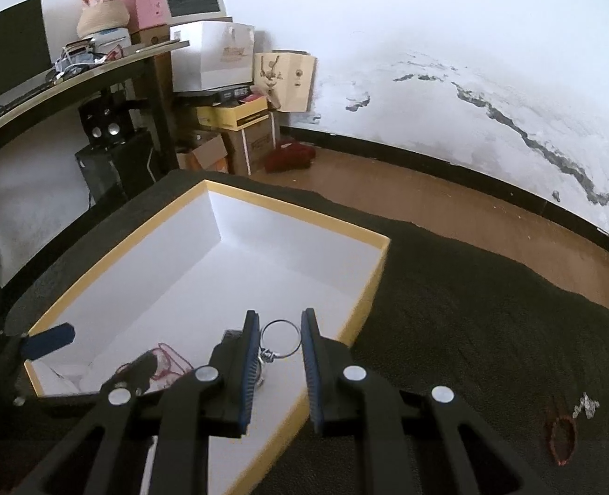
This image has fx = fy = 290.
From the viewpoint of this photo, the point at [310, 427] is 0.23 m away.
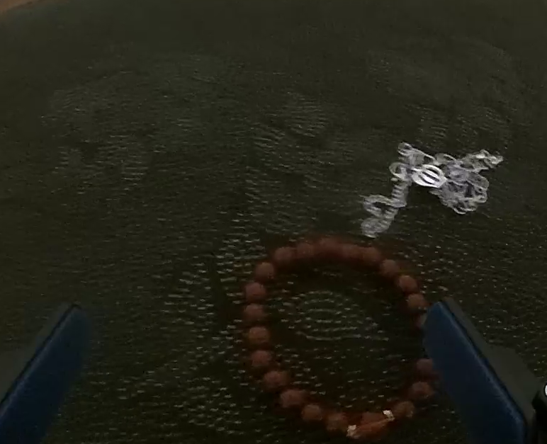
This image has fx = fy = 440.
From the viewpoint of this photo, the point at [475, 289] is 0.14 m away.
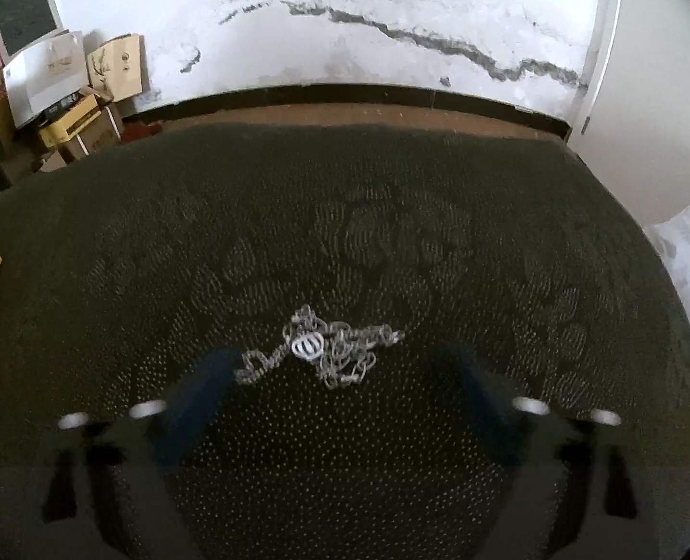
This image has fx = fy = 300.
From the viewpoint of this photo, the point at [288, 280] is 0.13 m away.
